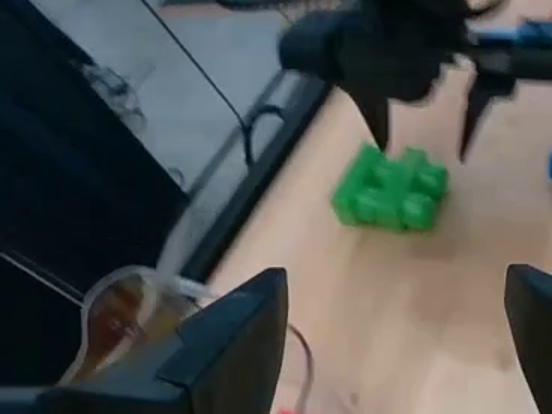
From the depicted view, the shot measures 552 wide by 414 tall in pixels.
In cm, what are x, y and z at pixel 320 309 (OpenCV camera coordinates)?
(3.5, 7.8, 37.0)

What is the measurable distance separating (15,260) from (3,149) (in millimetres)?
281

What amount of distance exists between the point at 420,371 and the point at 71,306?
4.357 ft

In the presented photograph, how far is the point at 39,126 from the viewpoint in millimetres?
1433

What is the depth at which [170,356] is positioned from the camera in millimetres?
71

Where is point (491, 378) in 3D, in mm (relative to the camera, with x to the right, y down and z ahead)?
(132, 106, 281)

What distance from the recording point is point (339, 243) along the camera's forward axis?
399mm

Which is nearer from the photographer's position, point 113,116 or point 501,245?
point 501,245

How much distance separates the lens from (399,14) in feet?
0.895

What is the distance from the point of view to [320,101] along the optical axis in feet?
1.704

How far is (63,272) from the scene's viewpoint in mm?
1435

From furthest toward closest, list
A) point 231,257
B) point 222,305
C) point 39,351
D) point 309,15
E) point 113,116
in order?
1. point 113,116
2. point 39,351
3. point 231,257
4. point 309,15
5. point 222,305

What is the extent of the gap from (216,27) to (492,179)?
2.814 metres

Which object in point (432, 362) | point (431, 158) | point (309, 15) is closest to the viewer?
point (432, 362)

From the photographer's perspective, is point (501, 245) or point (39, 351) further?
point (39, 351)

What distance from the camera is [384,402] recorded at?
30.4cm

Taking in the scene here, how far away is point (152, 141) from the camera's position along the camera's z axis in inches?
95.42

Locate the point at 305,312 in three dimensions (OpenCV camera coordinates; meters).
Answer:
(0.023, 0.081, 0.374)

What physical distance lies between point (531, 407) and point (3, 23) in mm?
1503

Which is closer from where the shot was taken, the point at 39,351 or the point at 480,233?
the point at 480,233

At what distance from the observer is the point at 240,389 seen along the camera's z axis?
7.8 cm

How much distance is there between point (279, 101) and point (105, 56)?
1.681 meters

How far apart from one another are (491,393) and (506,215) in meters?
0.135
